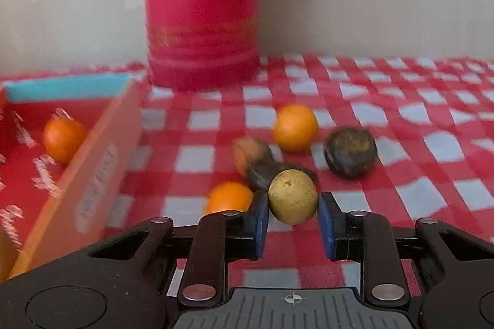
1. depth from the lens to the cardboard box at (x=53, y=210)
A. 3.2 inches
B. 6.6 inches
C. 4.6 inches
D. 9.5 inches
C
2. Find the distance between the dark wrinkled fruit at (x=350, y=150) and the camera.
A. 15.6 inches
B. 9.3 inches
B
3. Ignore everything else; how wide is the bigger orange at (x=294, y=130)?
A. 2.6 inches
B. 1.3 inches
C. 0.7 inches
B
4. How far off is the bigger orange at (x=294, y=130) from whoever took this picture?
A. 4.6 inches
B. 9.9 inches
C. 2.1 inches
B
